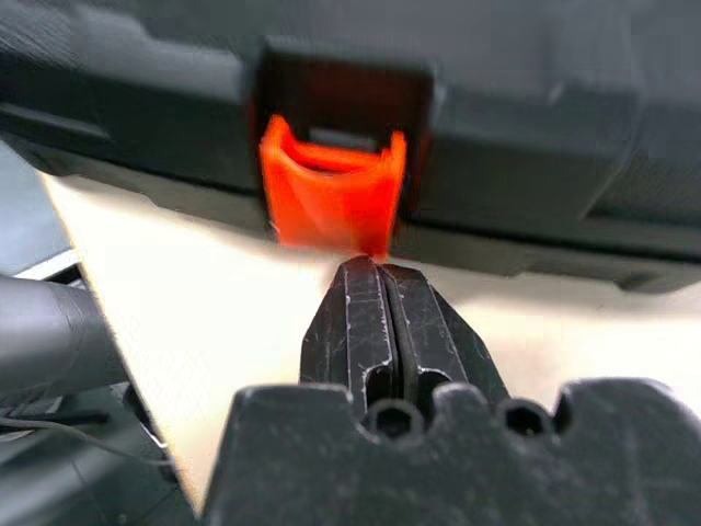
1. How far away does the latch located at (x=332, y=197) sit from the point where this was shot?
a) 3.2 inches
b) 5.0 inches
a
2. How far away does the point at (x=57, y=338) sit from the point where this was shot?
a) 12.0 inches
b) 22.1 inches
a
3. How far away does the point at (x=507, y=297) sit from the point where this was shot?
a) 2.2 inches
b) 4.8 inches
b
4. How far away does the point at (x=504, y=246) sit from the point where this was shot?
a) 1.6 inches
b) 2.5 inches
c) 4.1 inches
c
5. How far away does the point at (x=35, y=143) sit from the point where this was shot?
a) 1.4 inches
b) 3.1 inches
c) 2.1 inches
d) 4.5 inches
d
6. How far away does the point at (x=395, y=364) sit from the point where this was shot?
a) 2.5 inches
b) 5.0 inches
a
